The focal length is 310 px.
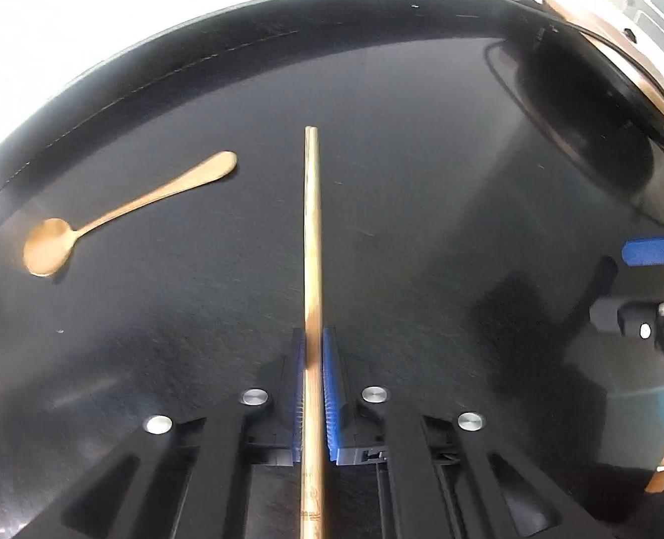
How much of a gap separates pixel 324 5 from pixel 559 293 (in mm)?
333

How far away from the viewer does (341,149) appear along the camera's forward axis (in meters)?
0.186

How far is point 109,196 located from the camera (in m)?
0.165

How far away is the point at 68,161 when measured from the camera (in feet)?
0.577

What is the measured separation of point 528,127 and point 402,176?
161mm

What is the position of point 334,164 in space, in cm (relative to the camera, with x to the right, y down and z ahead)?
(0.2, -6.4, 18.0)

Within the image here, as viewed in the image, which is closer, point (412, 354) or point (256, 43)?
point (412, 354)

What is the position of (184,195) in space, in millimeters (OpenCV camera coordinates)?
(-89, -45, 168)

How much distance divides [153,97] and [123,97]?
0.143 feet

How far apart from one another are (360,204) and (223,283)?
8.6cm

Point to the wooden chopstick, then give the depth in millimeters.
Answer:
(312, 238), 154 millimeters

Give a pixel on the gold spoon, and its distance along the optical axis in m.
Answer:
(49,247), 0.145 m

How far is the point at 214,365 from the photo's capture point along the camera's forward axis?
0.442 feet

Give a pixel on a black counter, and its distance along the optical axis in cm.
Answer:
[409, 198], 17.5 cm

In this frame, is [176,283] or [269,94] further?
[269,94]

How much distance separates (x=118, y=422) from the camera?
11.6 cm

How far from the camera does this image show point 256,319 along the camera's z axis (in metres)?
0.144

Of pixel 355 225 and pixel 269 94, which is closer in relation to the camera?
pixel 355 225

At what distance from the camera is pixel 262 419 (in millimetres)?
73

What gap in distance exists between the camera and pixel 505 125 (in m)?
0.214
